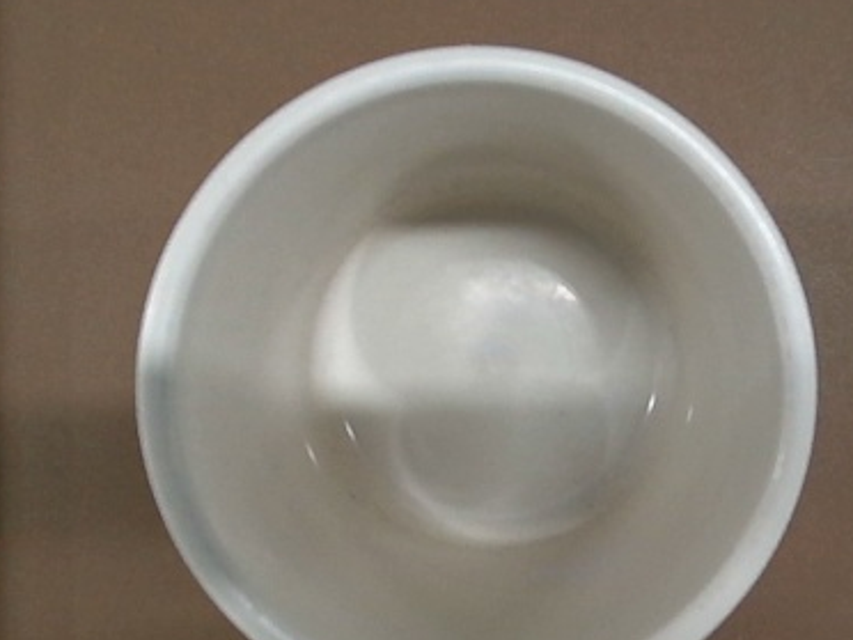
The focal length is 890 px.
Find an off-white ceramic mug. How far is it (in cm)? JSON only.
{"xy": [478, 363], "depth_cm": 21.1}
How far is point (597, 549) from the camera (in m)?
0.186
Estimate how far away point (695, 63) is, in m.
0.209
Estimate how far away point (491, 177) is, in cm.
18.4
